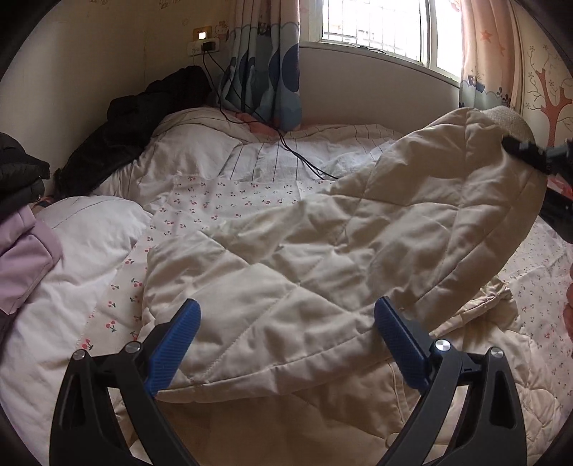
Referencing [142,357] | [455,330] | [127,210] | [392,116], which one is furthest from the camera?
[392,116]

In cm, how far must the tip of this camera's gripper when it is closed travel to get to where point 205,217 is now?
32.7

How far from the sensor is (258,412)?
128mm

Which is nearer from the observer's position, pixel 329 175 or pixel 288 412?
pixel 288 412

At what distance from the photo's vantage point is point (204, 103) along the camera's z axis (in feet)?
2.217

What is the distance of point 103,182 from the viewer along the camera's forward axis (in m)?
0.376

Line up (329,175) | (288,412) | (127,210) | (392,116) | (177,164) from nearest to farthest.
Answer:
(288,412)
(127,210)
(177,164)
(329,175)
(392,116)

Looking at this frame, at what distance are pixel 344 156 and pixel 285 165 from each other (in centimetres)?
18.5

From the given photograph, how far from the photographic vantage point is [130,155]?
44.0 cm

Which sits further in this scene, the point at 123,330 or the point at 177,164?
the point at 177,164

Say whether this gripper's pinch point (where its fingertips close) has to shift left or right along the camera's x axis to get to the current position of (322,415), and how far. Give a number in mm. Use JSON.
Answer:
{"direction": "right", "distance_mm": 28}

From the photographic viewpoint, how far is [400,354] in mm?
79

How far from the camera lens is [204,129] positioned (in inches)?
21.59

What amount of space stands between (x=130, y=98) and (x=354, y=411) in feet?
2.728

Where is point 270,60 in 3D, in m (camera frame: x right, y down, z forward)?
(-0.057, -0.651, 0.604)

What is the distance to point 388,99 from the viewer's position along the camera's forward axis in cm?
76.7

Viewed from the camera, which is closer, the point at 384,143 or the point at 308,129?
the point at 384,143

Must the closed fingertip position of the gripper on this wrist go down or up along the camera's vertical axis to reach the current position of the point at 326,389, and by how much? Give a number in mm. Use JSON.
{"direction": "down", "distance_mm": 77}

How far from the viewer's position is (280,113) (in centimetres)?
73.9

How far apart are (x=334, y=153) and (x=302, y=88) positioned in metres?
0.382

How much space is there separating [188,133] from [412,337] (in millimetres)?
642

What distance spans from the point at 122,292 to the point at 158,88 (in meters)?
0.711

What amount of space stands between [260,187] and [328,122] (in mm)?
562

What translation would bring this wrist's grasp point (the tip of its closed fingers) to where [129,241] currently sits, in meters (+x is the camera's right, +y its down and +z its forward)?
(-0.260, -0.033, 0.169)

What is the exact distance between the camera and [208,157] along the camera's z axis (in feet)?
1.706

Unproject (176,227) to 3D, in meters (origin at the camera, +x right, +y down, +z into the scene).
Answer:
(-0.198, -0.023, 0.366)

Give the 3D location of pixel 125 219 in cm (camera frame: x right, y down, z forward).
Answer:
(-28.5, -3.8, 31.8)
